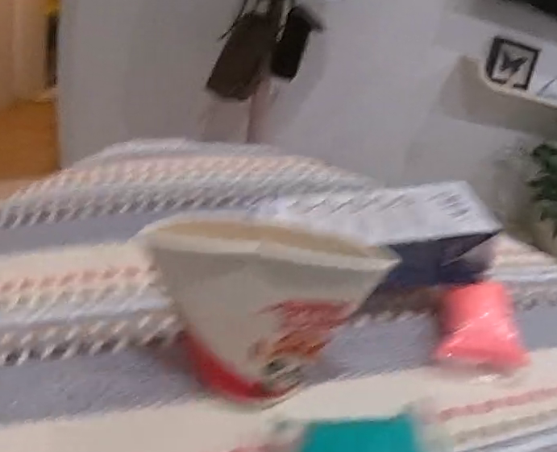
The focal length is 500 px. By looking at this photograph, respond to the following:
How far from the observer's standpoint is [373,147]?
5.847 feet

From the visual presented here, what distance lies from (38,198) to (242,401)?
224 millimetres

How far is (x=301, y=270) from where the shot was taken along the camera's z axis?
17.1cm

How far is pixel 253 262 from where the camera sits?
0.550 ft

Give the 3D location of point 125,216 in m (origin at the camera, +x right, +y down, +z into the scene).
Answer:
(-0.100, -0.010, 0.314)

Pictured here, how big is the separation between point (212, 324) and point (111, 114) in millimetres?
1644

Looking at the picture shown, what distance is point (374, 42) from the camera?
1.575m

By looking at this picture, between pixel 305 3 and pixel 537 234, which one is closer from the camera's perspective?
pixel 305 3

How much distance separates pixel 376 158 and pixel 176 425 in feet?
5.556

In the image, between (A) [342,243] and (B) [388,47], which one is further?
(B) [388,47]

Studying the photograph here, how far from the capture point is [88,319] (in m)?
0.236

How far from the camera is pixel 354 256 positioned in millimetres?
180

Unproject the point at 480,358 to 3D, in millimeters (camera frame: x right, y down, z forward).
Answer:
(100, 64, 224)

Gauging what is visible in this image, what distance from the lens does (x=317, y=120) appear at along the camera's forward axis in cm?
172.1

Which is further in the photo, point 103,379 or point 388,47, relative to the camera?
point 388,47

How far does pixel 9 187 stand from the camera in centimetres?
191.3

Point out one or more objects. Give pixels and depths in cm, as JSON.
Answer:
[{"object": "dark box", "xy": [440, 230], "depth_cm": 23.4}, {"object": "striped cloth", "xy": [11, 433], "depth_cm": 17.8}]

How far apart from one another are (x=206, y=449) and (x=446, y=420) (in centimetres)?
11.0
